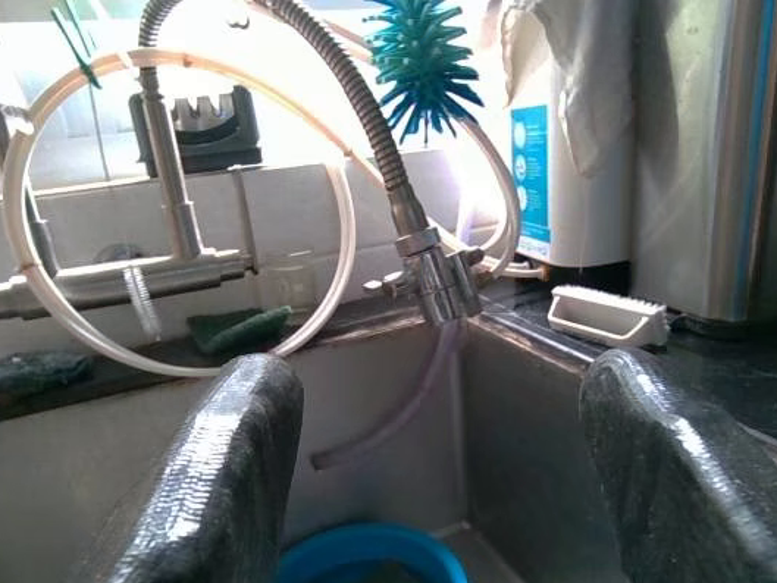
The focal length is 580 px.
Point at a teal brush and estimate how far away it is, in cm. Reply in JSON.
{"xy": [417, 58], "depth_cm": 30.4}
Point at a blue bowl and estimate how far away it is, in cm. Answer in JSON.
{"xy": [326, 554], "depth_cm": 47.1}
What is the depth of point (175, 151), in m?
0.40
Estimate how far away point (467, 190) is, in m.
0.50
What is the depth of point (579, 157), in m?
0.39
